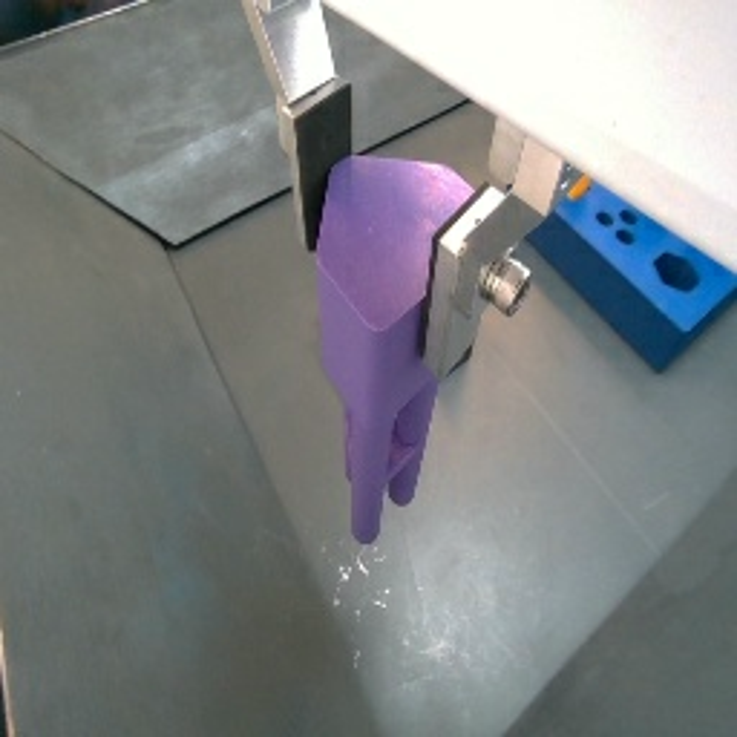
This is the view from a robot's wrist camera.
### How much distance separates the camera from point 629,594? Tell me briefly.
The camera sees point 629,594 at a depth of 355mm.

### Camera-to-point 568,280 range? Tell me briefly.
Looking through the camera, point 568,280 is about 511mm away.

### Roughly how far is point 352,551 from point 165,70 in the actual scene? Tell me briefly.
Measured point to point, point 352,551 and point 165,70 are 473mm apart.

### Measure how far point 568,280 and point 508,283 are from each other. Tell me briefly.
Straight-line distance, point 568,280 to point 508,283: 460mm.

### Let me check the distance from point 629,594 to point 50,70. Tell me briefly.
Point 629,594 and point 50,70 are 695mm apart.

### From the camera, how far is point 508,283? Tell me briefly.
Point 508,283 lies at roughly 104mm from the camera.

